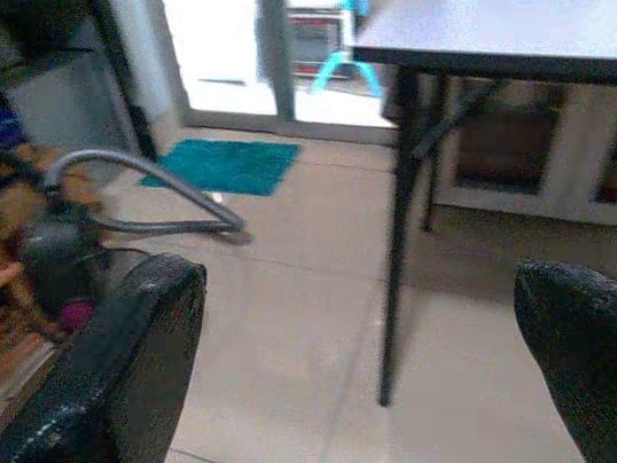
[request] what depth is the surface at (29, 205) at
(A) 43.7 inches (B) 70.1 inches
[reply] A
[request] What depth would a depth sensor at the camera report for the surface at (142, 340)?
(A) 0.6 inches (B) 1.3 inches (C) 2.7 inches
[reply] C
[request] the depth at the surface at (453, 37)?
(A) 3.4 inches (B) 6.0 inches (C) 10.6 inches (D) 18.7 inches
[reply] D
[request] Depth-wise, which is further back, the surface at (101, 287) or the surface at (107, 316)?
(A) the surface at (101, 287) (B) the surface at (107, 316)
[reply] A
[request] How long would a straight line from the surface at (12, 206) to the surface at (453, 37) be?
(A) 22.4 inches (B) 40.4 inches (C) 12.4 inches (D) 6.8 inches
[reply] B
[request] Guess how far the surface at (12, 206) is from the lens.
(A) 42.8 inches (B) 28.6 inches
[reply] A
